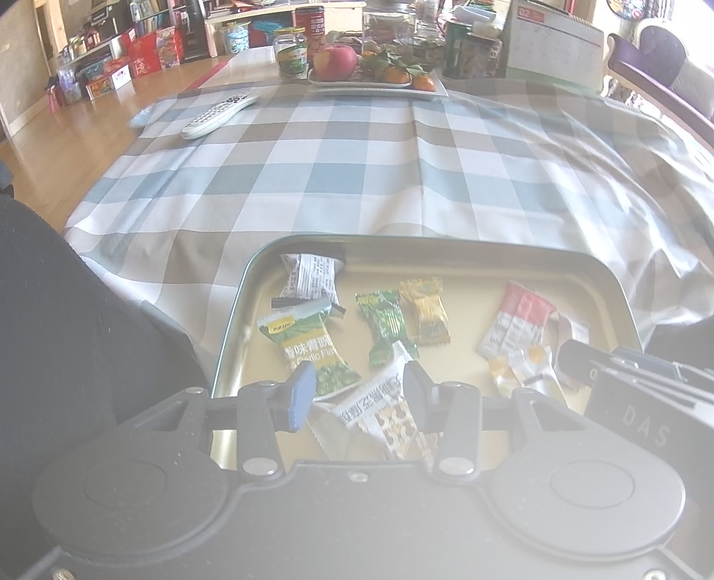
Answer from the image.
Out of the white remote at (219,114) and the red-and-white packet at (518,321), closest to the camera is the red-and-white packet.
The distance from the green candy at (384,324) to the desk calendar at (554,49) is 0.687m.
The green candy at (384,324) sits 0.222m from the camera.
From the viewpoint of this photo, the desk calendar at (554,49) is 0.460m away.
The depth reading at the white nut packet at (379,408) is 0.185m.
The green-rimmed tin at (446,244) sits 0.247m from the camera.
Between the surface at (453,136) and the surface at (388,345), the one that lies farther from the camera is the surface at (453,136).
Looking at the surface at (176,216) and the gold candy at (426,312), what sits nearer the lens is the gold candy at (426,312).
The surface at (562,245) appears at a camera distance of 0.306m.
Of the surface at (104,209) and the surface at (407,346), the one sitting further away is the surface at (104,209).
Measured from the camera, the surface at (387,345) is 0.217m away.
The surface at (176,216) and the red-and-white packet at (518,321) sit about 0.356m from each other.
